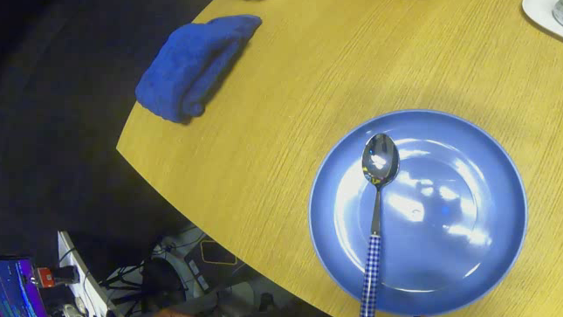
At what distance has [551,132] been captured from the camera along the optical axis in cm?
19.0

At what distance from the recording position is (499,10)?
24.8 centimetres

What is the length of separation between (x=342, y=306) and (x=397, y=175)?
16.6 centimetres

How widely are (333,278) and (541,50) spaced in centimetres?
37.7

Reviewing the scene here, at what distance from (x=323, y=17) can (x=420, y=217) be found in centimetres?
33.4

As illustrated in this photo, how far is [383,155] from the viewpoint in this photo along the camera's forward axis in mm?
252

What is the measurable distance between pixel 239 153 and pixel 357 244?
0.644ft

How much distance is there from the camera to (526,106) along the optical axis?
0.210 metres

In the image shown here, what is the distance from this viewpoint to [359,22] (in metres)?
0.336

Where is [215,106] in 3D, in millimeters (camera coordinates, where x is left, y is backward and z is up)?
(103, -414, 88)

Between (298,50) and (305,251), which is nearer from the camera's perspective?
(305,251)

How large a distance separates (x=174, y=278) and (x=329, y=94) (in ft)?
4.073

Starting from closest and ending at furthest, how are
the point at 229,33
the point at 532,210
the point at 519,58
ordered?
the point at 532,210, the point at 519,58, the point at 229,33

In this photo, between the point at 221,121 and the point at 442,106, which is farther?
the point at 221,121

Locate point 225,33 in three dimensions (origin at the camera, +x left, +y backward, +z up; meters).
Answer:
(0.092, -0.351, 0.192)

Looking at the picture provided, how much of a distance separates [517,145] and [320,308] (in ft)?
0.942

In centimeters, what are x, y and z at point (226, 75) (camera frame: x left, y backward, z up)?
(9.4, -42.3, 14.5)

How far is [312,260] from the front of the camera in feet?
0.924

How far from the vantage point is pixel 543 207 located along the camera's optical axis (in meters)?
0.179

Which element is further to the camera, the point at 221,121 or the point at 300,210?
the point at 221,121

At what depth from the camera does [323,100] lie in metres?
0.326

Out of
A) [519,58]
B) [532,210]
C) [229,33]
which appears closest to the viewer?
[532,210]

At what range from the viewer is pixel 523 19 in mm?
230
